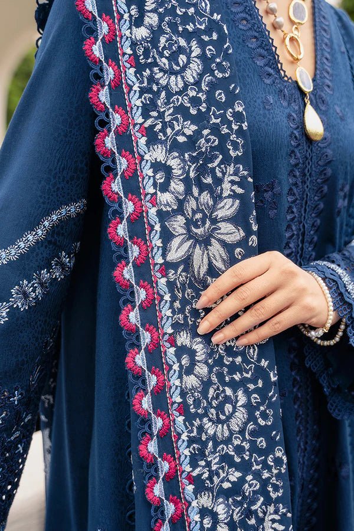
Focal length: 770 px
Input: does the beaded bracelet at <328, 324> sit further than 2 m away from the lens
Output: No
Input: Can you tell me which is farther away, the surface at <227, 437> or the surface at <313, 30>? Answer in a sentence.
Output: The surface at <313, 30> is deeper.
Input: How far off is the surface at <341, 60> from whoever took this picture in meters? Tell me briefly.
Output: Roughly 0.999 m from the viewpoint.
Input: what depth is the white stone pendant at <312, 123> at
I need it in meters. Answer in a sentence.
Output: That's 0.894 m.
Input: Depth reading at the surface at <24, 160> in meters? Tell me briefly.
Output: Depth: 0.791 m.
